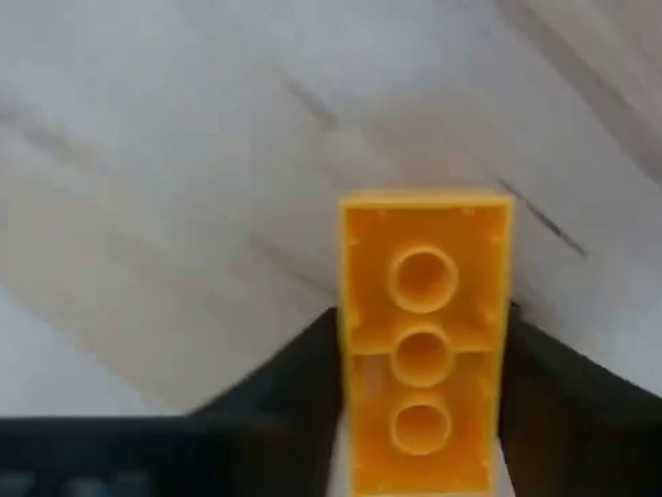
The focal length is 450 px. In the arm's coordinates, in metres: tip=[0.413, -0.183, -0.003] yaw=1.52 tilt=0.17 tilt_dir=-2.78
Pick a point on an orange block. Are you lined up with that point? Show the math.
Orange block: pixel (424, 318)
Where the gripper would land: (410, 327)
Offset right in the image ~ 0.002 m
Offset up in the image ~ 0.010 m
Image right, in the arm's axes = (cos(yaw), sin(yaw)) = (cos(1.52), sin(1.52)) = (0.051, 0.999)
Image up, in the arm's axes = (-sin(yaw), cos(yaw)) = (-0.999, 0.051)
Move = offset right * image right + offset up * image up = 0.002 * (0.051, 0.999) + 0.010 * (-0.999, 0.051) = (-0.010, 0.003) m
Goal = tip + move = (0.413, -0.183) + (-0.010, 0.003) = (0.403, -0.180) m
Length of the move = sqrt((-0.010)**2 + 0.003**2) = 0.010 m
Lined up (within 0.02 m)? 0.010 < 0.02, so yes
